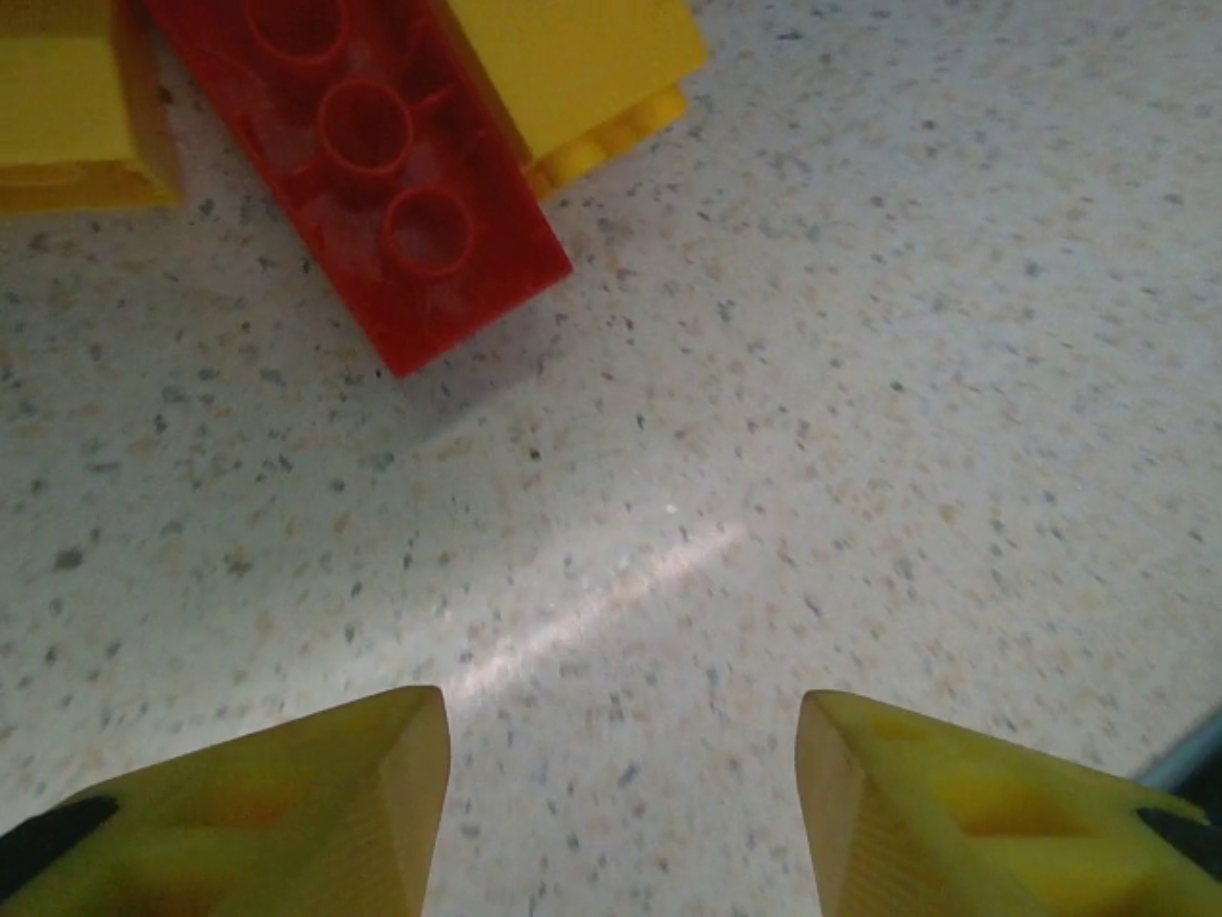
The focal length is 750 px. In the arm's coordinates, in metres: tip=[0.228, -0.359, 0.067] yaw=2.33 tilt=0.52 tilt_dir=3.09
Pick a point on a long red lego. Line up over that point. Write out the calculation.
Long red lego: at (350, 100)
Going straight down, the gripper lands at: (515, 604)
Gap right in the image ≈ -0.028 m
Gap up in the image ≈ 0.082 m
Image right, in the arm's axes = (cos(yaw), sin(yaw)) = (cos(2.33), sin(2.33)) = (-0.688, 0.725)
Image up, in the arm's axes = (-sin(yaw), cos(yaw)) = (-0.725, -0.688)
Move = gap right × image right + gap up × image up = -0.028 × (-0.688, 0.725) + 0.082 × (-0.725, -0.688) = (-0.040, -0.077) m
New position = tip + move = (0.228, -0.359) + (-0.040, -0.077) = (0.188, -0.436) m
Distance to move = √((-0.040)² + (-0.077)²) = 0.087 m
Lined up before the move (within 0.02 m)? 0.087 ≥ 0.02, so no
